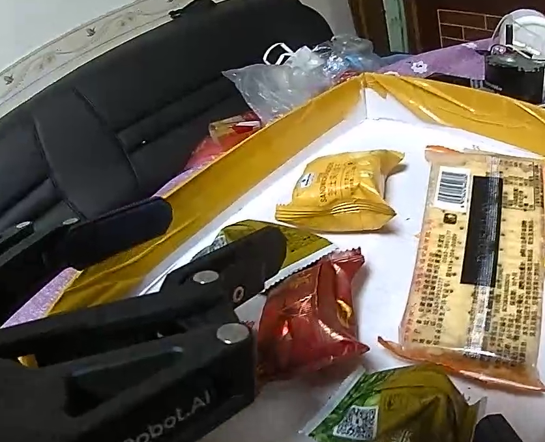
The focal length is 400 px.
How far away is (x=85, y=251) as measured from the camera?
0.149 m

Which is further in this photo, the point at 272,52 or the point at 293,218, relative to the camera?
the point at 272,52

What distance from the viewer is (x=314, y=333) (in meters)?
0.141

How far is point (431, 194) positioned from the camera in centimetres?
17.5

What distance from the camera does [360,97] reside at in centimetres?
31.9

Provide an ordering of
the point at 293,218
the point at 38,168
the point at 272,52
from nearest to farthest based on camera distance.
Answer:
1. the point at 293,218
2. the point at 38,168
3. the point at 272,52

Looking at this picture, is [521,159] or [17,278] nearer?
[17,278]

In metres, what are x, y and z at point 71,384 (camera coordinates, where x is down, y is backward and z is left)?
(0.029, -0.067, 0.041)

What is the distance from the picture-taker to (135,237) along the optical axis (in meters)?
0.170

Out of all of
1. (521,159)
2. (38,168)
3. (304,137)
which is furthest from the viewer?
(38,168)

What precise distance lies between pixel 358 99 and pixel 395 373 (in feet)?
0.824

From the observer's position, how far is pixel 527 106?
22.6cm

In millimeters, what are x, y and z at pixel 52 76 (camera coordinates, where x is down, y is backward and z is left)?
(-487, -1072, 693)

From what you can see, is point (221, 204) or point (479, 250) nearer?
point (479, 250)

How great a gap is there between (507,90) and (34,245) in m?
0.357

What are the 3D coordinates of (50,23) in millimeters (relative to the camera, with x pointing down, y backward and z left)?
(-660, -1020, 708)

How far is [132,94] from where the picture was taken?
1.041 meters

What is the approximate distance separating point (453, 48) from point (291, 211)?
1.246 ft

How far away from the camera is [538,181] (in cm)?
15.7

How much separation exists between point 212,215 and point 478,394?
18.9 centimetres

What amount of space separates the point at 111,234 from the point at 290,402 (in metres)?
0.102

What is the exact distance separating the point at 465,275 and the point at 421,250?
0.022 m

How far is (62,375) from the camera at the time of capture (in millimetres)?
67
